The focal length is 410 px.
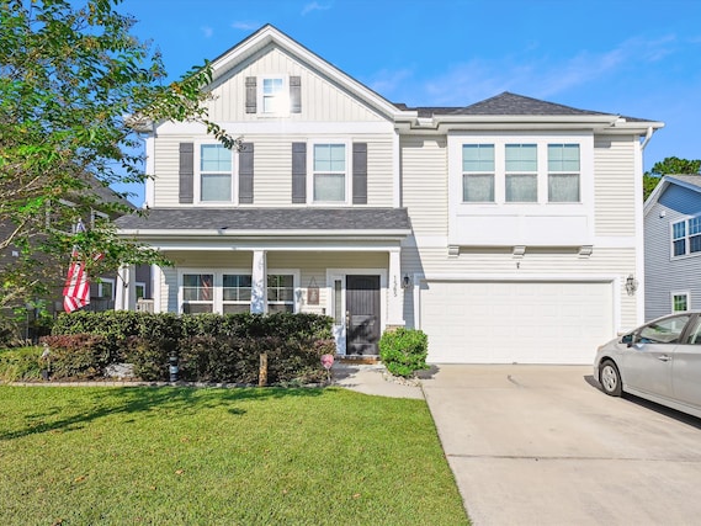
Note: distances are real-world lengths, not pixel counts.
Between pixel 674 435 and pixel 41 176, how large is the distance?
7.52m

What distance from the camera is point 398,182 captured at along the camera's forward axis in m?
9.91

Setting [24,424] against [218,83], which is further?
[218,83]

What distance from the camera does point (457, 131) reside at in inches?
381

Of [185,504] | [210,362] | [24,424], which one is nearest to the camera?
[185,504]

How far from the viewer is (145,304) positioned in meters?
10.4

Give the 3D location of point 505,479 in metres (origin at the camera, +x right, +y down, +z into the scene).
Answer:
(1.43, 1.99, 3.74)

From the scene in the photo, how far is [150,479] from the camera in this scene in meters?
3.61

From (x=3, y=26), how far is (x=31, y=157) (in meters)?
1.36

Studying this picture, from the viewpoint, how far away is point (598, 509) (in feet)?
10.6

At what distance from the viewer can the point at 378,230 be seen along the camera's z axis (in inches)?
340

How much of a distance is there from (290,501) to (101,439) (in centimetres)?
261

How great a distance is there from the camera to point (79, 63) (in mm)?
4247

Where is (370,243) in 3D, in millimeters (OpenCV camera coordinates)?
(433, -427, 8912)

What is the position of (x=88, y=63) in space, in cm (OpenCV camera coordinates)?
(-264, -201, 427)

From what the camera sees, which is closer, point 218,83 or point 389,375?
point 389,375

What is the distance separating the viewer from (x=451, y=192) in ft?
31.7

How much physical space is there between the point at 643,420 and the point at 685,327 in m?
1.37

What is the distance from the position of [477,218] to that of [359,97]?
410cm

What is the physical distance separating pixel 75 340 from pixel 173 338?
63.1 inches

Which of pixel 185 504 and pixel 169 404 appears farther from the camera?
pixel 169 404

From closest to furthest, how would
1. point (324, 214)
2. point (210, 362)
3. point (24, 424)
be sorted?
1. point (24, 424)
2. point (210, 362)
3. point (324, 214)

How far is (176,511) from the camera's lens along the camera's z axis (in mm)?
3108
